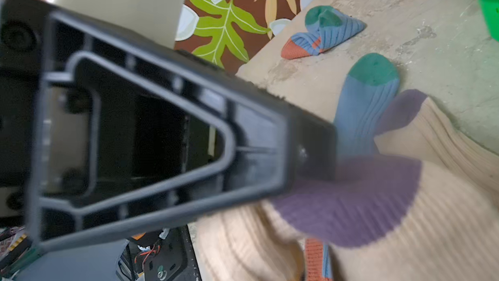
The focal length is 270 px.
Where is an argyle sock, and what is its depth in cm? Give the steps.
Pixel: (331, 26)
Edges: (282, 48), (345, 15)
Apparent size = √((345 − 282)² + (48 − 15)²) = 71 px
Actual size ≈ 13.2 cm
Depth = focal length × actual size ÷ apparent size = 270 × 13.2 ÷ 71 = 50.2 cm
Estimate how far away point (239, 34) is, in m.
0.69
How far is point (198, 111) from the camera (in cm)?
7.0
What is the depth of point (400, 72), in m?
0.39
